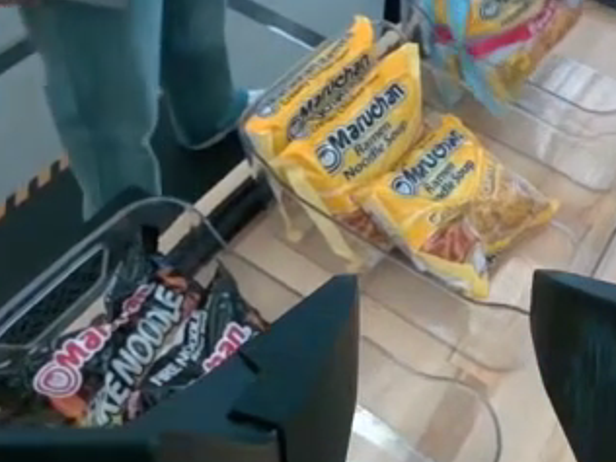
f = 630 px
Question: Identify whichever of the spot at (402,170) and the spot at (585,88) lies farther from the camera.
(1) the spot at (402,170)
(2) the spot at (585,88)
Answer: (2)

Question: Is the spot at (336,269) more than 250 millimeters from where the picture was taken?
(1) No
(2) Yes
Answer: (2)

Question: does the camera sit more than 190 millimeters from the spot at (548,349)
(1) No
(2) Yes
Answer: (1)

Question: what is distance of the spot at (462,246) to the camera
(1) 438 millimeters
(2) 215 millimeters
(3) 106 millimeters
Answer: (1)

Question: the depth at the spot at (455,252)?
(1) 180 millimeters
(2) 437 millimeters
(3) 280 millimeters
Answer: (2)

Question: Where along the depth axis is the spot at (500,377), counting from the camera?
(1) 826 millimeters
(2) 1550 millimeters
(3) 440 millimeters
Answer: (3)

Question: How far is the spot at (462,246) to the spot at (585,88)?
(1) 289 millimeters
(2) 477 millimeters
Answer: (1)

